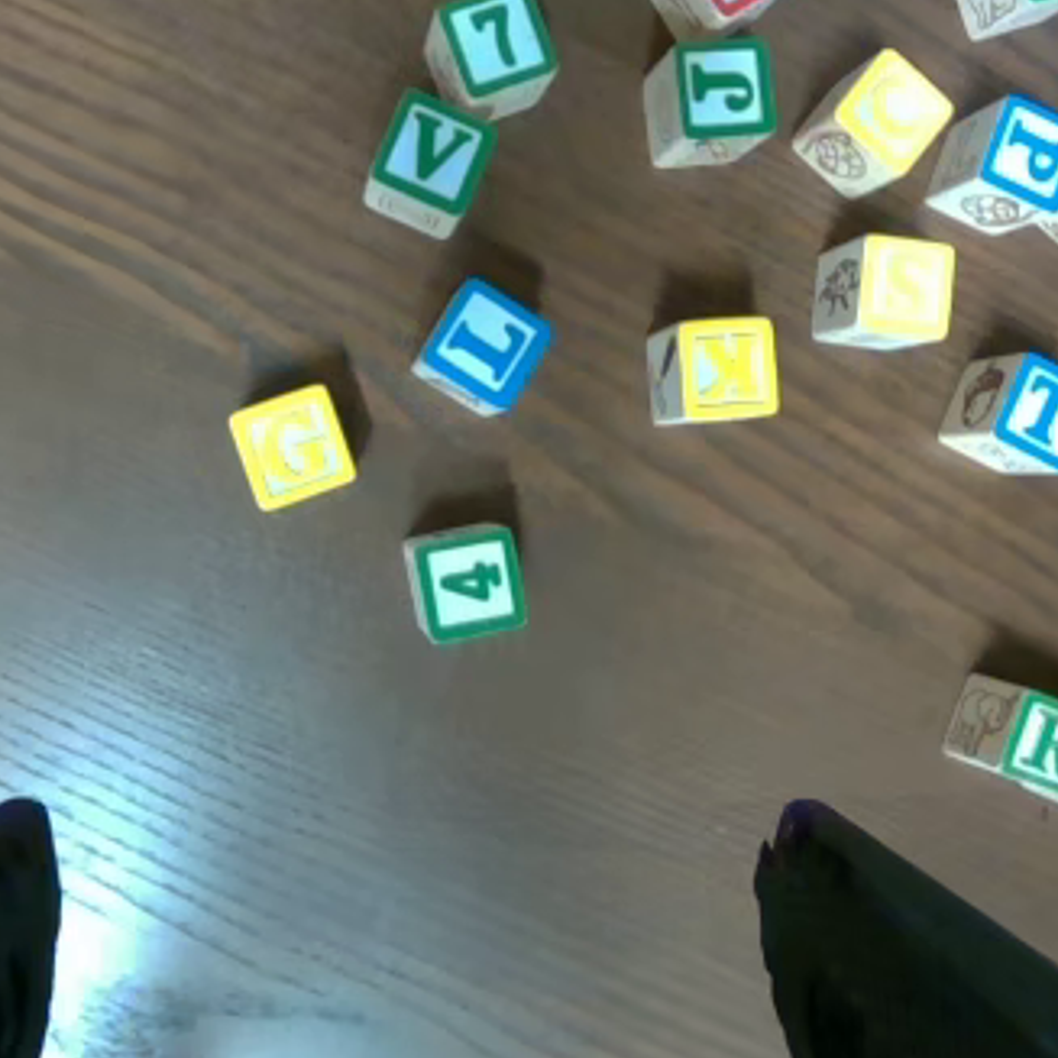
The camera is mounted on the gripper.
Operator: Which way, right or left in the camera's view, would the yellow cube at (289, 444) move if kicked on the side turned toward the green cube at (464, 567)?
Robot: Left
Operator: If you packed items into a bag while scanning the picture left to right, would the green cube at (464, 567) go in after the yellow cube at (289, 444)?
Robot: Yes
